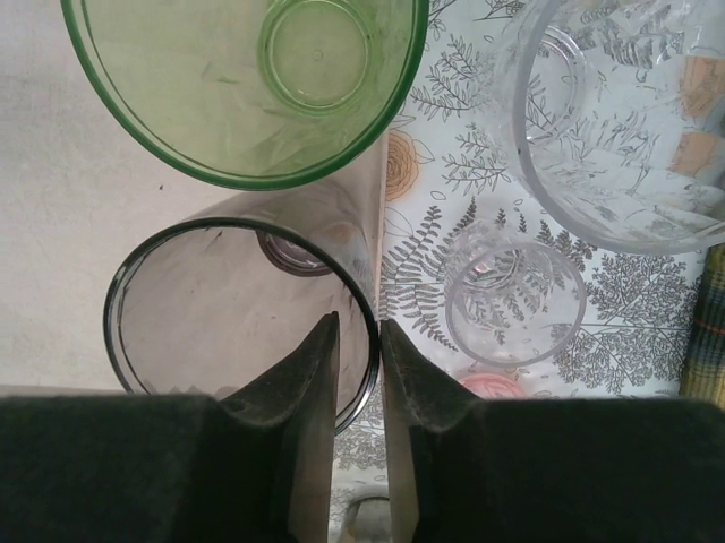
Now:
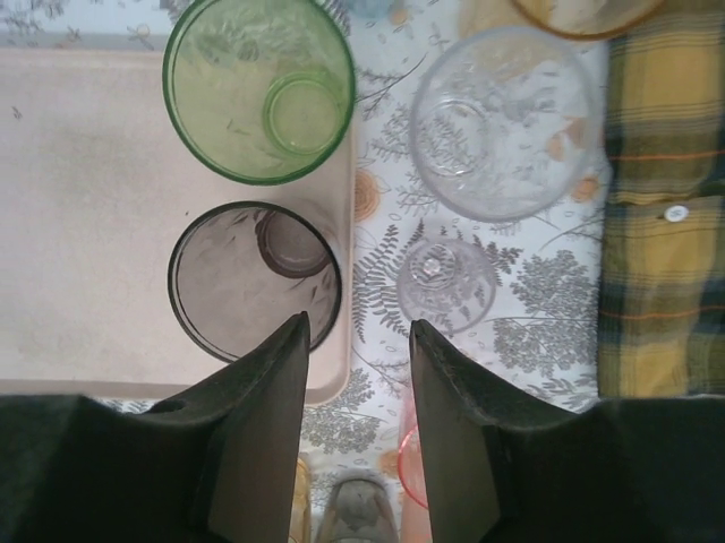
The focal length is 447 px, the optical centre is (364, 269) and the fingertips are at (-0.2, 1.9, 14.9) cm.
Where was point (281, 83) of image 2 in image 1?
[285, 2]
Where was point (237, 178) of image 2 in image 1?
[209, 174]
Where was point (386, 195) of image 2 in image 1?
[428, 166]
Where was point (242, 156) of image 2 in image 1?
[225, 123]
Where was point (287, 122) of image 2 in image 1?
[293, 62]
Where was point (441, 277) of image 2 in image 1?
[494, 275]
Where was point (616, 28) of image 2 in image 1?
out of view
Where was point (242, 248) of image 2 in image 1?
[236, 240]
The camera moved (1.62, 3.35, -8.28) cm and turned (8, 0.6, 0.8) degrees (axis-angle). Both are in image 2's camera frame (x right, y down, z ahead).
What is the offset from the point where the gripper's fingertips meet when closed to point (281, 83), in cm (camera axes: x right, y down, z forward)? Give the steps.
Same point in image 1: (285, 2)
Lens distortion: small
With the camera's turn undone = (285, 2) rotated by (-8, -0.6, -0.8) degrees = (283, 81)
Parallax in x = 283 − 281 = 2 px, too small to triangulate
Depth ≈ 19.3 cm
Right of the camera = (x − centre x) × depth / focal length = (281 − 364) × 19.3 / 447 = -3.6 cm
Down from the camera = (y − centre y) × depth / focal length = (83 − 269) × 19.3 / 447 = -8.0 cm
Offset = (right, down, depth) − fingertips = (-3.6, -8.0, 19.3) − (-0.2, 1.9, 14.9) = (-3.4, -9.9, 4.4) cm
Would the fingertips close on that exact spot? no
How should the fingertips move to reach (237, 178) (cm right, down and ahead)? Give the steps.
Same point in image 1: (209, 174)
Lens distortion: small
With the camera's turn undone = (209, 174) rotated by (-8, -0.6, -0.8) degrees = (206, 240)
Parallax in y = 240 − 178 = 62 px
Pixels from centre = 240 − 269 = -29 px
Depth = (focal length × move down − pixels from centre × move ahead) / parallax = (447 × 3.35 − (-29) × (-8.28)) / 62 = (1497.45 − 240.12) / 62 = 1257.33 / 62 = 20.3 cm
Right of the camera = (x − centre x) × depth / focal length = (237 − 364) × 20.3 / 447 = -5.8 cm
Down from the camera = (y − centre y) × depth / focal length = (178 − 269) × 20.3 / 447 = -4.1 cm
Offset = (right, down, depth) − fingertips = (-5.8, -4.1, 20.3) − (-0.2, 1.9, 14.9) = (-5.6, -6.0, 5.4) cm
Would the fingertips close on that exact spot? no
